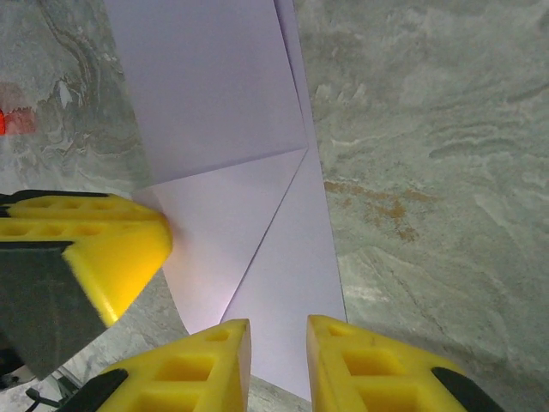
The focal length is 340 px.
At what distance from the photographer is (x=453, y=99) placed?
76mm

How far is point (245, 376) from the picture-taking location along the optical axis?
8.3 cm

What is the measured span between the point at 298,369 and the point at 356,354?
0.073m

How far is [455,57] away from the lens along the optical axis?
74 mm

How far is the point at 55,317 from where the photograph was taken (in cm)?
11.7

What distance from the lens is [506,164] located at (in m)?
0.072

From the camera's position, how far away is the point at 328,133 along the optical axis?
0.100 metres

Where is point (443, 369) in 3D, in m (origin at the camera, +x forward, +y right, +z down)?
(0.063, 0.032, 0.031)

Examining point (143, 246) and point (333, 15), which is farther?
point (143, 246)

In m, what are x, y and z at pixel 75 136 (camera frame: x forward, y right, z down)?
(0.236, -0.142, -0.050)

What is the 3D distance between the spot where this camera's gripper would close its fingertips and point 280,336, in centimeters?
4.8

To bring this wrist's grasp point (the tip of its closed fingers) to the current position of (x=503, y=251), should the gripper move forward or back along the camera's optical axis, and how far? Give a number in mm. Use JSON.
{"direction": "back", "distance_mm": 17}

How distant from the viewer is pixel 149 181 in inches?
7.09

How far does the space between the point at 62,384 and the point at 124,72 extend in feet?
1.747

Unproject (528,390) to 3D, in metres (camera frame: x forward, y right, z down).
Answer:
(0.080, 0.061, 0.044)

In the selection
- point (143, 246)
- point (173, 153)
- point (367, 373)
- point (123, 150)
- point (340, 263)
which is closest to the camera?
point (367, 373)

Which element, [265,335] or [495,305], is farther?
[265,335]

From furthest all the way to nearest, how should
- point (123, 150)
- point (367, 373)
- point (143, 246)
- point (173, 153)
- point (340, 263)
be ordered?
1. point (123, 150)
2. point (173, 153)
3. point (143, 246)
4. point (340, 263)
5. point (367, 373)

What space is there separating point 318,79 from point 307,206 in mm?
40

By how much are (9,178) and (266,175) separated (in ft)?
1.486

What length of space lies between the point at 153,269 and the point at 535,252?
127 millimetres

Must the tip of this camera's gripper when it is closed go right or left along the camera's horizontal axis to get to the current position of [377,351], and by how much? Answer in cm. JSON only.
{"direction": "right", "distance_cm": 2.1}

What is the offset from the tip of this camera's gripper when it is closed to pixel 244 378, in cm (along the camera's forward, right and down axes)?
(-1.2, -0.9, 0.7)

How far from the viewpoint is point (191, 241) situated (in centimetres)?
16.6

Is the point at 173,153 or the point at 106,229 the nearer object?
the point at 106,229

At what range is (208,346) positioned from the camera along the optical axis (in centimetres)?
7.4

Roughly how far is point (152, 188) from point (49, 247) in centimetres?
7.5
